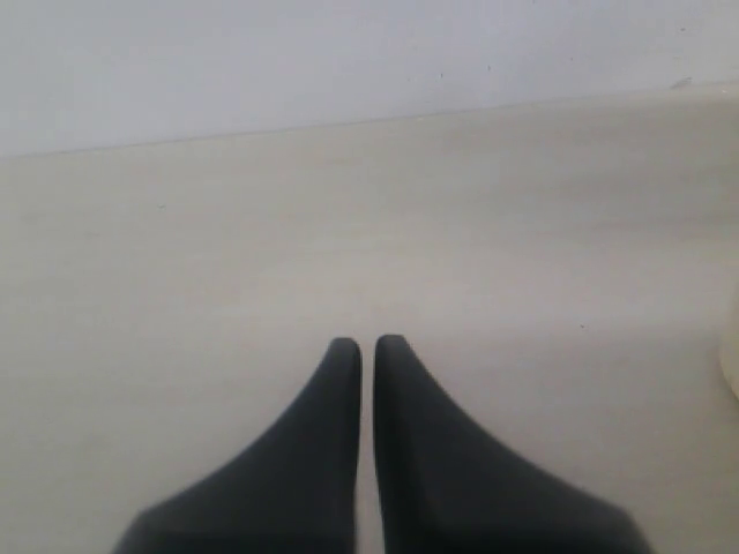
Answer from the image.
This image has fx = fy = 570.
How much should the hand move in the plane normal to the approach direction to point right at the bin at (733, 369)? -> Right by 7.8 in and down by 3.9 in.
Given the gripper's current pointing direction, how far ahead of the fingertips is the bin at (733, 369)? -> Around 6.7 in.
